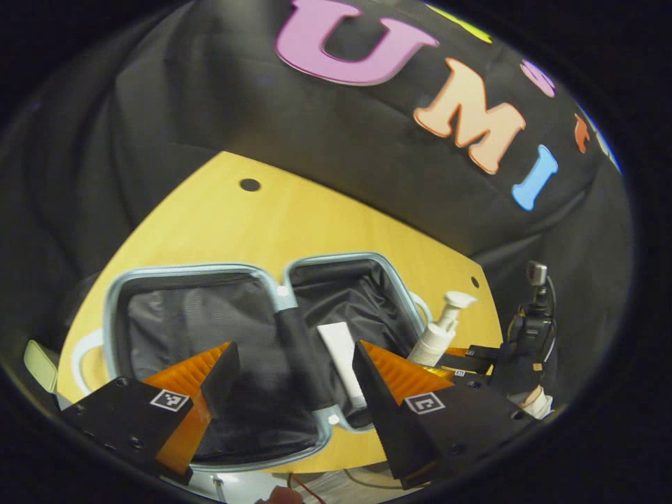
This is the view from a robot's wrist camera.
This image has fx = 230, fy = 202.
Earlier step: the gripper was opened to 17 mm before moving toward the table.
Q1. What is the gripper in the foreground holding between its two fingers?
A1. It doesn't appear to be holding anything between its fingers.

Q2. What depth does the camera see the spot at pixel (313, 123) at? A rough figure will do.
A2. Roughly 453 millimeters.

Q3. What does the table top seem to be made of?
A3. It seems to be made of light-coloured wood.

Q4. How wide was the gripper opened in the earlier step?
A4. 17 mm

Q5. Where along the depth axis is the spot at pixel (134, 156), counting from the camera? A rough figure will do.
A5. Roughly 414 millimeters.

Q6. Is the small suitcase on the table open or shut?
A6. The suitcase is lying open.

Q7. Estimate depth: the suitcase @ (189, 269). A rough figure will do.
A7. Roughly 228 millimeters.

